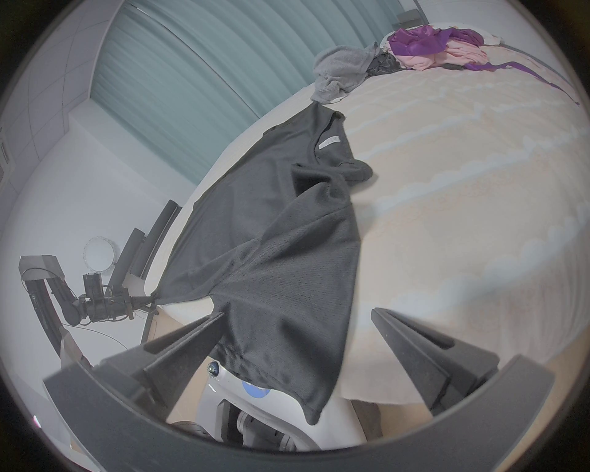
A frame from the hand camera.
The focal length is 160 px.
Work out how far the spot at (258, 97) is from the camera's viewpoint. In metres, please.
1.236 metres.
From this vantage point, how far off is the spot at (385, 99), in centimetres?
19.3 centimetres.
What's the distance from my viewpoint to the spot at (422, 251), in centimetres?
8.0 centimetres.
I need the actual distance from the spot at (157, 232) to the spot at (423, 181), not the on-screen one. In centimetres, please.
255.6 centimetres.
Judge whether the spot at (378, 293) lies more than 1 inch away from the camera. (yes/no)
Yes.
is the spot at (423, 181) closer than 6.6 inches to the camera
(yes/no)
Yes.
